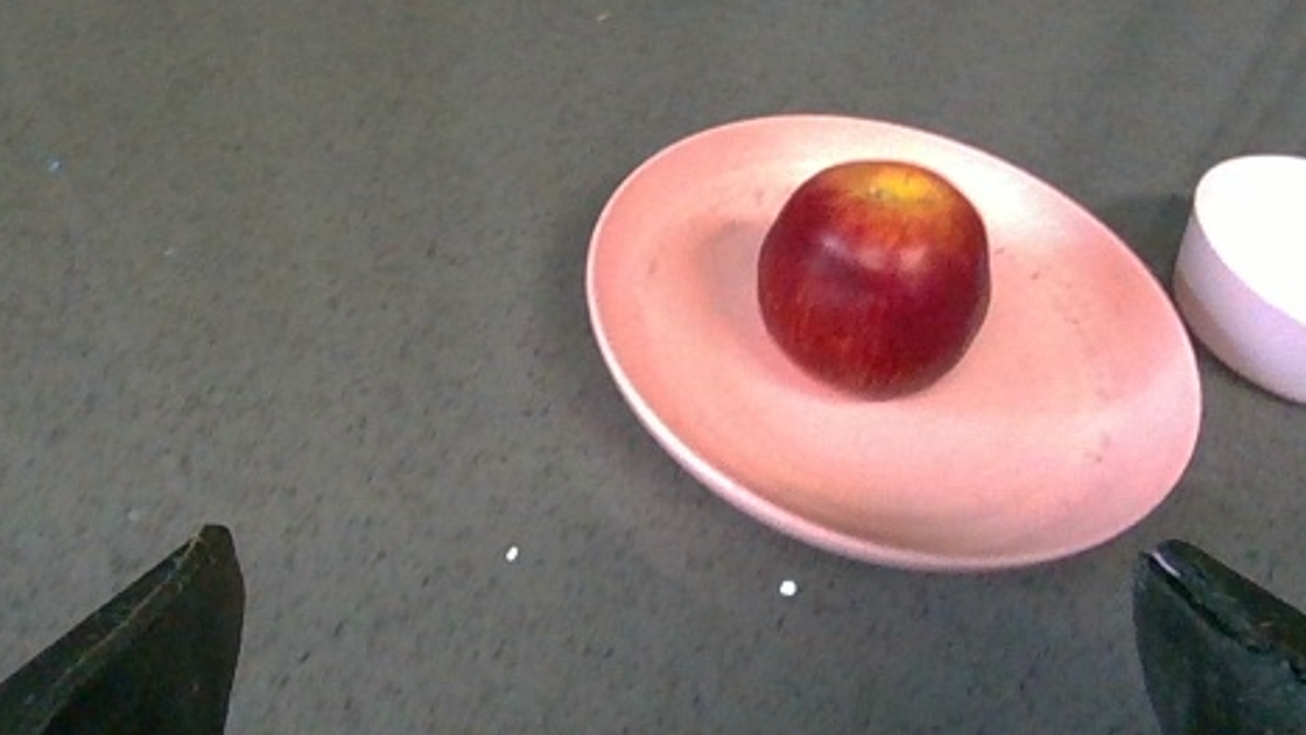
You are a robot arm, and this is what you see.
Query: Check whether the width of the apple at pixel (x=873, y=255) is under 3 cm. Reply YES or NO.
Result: NO
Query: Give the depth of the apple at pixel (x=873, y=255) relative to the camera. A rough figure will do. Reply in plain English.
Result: Seen from the camera, the apple at pixel (x=873, y=255) lies at a depth of 36 cm.
